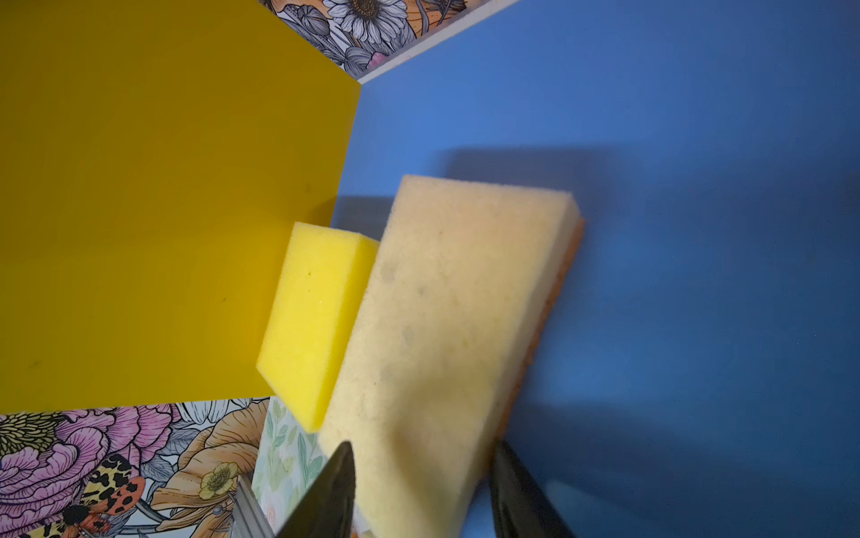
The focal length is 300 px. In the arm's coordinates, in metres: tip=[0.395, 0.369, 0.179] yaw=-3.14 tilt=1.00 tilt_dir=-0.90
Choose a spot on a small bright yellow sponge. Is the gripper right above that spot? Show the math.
Small bright yellow sponge: at (329, 256)
Spot straight below the gripper: (421, 456)
Error right in the picture ≈ -0.053 m
Error up in the picture ≈ 0.073 m
Picture right, in the arm's axes = (cos(yaw), sin(yaw)) = (cos(-3.14), sin(-3.14)) = (-1.000, -0.002)
Picture up, in the arm's axes = (-sin(yaw), cos(yaw)) = (0.002, -1.000)
Move = error right × picture right + error up × picture up = -0.053 × (-1.000, -0.002) + 0.073 × (0.002, -1.000) = (0.053, -0.073) m
New position = tip + move = (0.395, 0.369) + (0.053, -0.073) = (0.448, 0.296) m
Distance to move = √(0.053² + (-0.073)²) = 0.090 m
Lined up (within 0.02 m)? 0.090 ≥ 0.02, so no
